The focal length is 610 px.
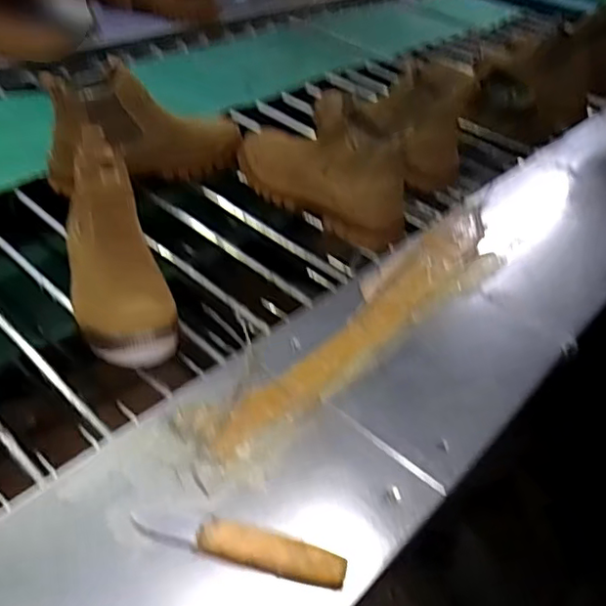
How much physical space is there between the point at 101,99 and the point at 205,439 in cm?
50.4

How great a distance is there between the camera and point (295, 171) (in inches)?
33.34

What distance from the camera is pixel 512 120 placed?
1084 mm

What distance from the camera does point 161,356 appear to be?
2.010ft

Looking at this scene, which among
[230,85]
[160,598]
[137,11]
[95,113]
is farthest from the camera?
[137,11]

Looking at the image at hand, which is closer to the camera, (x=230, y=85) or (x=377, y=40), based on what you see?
(x=230, y=85)

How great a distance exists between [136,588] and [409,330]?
1.209 feet

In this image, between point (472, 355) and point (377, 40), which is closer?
point (472, 355)

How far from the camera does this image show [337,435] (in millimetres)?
549

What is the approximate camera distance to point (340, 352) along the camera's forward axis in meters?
0.626

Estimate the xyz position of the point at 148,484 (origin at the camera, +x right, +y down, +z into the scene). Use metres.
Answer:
(-0.124, 0.145, 0.490)

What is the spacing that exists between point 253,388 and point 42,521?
207 mm

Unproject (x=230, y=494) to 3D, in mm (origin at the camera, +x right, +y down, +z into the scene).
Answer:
(-59, 155, 495)

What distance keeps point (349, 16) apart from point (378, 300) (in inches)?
48.35

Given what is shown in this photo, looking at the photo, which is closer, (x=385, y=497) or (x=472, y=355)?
(x=385, y=497)

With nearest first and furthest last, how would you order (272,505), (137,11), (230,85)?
1. (272,505)
2. (230,85)
3. (137,11)

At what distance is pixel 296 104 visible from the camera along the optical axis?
1187mm

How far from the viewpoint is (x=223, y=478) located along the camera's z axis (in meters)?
0.504

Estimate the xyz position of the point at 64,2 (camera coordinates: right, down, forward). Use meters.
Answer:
(-0.473, -0.597, 1.214)

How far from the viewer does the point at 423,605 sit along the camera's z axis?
3.650ft

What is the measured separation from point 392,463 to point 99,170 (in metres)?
0.425

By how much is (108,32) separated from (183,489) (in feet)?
4.142

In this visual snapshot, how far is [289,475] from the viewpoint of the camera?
1.693 ft
